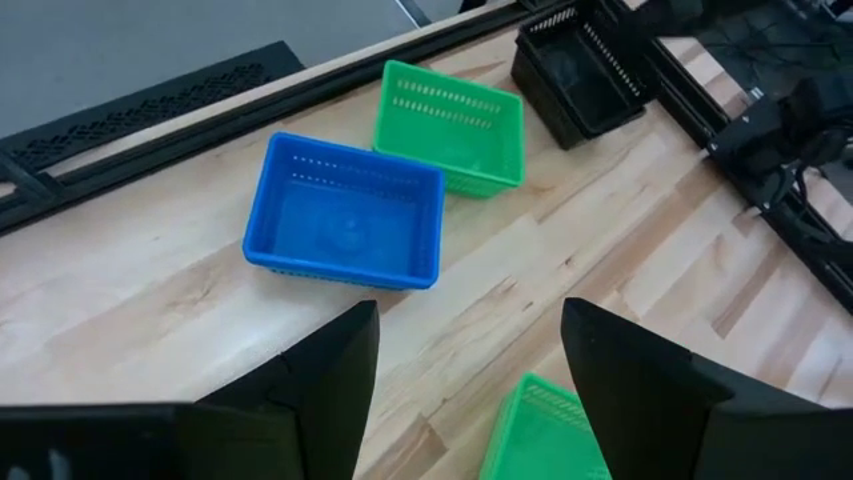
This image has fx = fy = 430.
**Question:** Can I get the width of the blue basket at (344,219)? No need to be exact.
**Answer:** 152 mm

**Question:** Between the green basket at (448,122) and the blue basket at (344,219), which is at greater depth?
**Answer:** the green basket

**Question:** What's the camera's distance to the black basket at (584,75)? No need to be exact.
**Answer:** 579 mm

